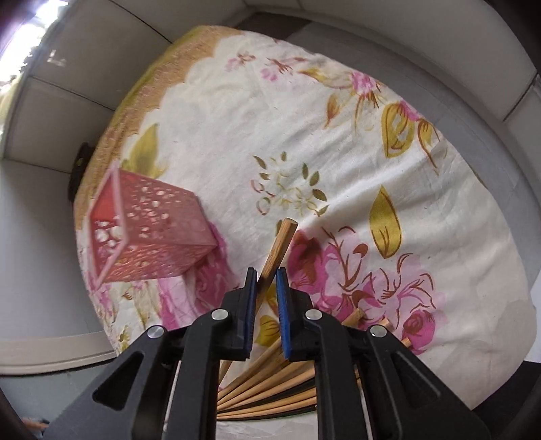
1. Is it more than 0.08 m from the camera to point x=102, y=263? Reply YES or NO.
YES
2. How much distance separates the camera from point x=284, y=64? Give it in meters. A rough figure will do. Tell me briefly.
Approximately 0.19 m.
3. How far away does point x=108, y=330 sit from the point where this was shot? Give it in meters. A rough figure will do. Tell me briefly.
0.30 m from the camera.
